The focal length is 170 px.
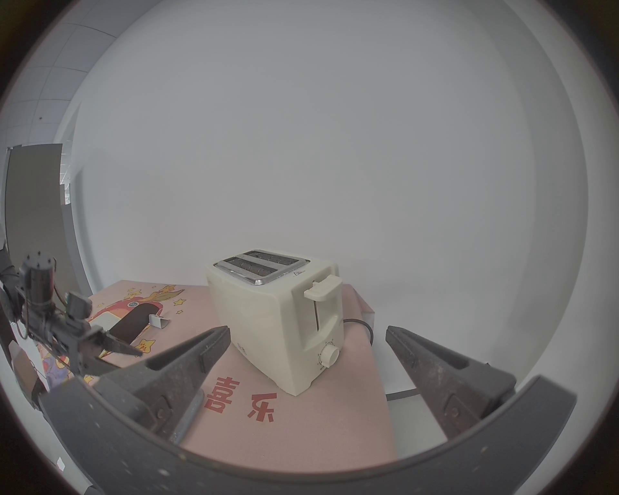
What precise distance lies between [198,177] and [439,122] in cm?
72.8

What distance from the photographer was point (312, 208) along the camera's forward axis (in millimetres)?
416

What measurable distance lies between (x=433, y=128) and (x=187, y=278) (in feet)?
2.837

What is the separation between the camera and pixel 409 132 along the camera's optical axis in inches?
15.11

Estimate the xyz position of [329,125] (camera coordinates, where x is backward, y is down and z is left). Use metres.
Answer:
(-0.375, -0.315, -0.053)

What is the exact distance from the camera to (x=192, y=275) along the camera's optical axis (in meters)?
0.424

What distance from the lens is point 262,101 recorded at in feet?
1.144

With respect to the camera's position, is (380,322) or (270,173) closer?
(270,173)

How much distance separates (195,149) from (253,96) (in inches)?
8.25

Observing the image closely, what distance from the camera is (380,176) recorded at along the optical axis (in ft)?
1.342

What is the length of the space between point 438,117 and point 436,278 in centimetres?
52.2

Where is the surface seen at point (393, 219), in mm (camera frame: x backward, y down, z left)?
(-435, -77, -235)

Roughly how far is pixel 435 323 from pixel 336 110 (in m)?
0.769

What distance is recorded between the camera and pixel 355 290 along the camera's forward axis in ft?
1.510

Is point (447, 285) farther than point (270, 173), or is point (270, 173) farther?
point (447, 285)

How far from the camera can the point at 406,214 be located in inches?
17.08

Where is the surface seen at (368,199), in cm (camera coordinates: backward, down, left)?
(-42.0, -12.6, -15.7)

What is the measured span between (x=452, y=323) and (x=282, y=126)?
2.867 ft

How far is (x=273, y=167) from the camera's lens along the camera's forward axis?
1.277ft

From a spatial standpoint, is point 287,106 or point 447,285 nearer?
point 287,106

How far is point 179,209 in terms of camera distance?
38.6 centimetres
